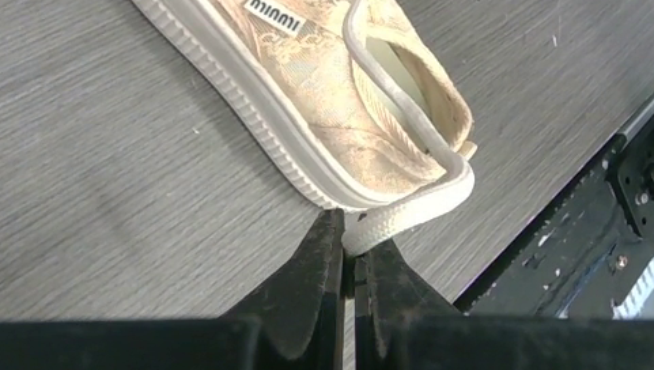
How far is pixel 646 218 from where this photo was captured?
0.477 meters

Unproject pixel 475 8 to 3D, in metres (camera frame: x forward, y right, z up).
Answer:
(0.385, 0.100, 0.119)

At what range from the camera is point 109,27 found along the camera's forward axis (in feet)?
0.869

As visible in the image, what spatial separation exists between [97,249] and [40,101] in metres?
0.068

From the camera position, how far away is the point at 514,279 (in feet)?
1.327

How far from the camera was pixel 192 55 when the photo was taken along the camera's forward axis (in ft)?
0.893

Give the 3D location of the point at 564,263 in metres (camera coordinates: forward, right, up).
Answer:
(0.433, 0.177, -0.058)

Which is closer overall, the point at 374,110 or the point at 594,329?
the point at 594,329

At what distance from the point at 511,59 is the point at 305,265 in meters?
0.345

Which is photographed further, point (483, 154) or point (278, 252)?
point (483, 154)

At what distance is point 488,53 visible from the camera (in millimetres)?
391

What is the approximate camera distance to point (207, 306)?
291 millimetres

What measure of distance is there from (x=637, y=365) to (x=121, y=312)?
0.871ft

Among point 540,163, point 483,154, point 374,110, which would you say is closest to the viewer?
point 374,110

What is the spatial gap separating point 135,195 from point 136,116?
3.6 cm

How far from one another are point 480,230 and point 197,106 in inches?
8.03

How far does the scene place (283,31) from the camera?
24.3 centimetres

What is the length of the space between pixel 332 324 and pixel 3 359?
0.053 metres

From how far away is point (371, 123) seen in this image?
253mm

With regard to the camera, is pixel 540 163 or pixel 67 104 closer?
pixel 67 104

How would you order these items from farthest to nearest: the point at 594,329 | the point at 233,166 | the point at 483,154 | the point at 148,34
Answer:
the point at 483,154
the point at 233,166
the point at 148,34
the point at 594,329

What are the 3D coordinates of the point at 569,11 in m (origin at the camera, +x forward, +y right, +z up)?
(0.438, 0.188, 0.134)

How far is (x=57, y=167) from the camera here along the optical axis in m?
0.255
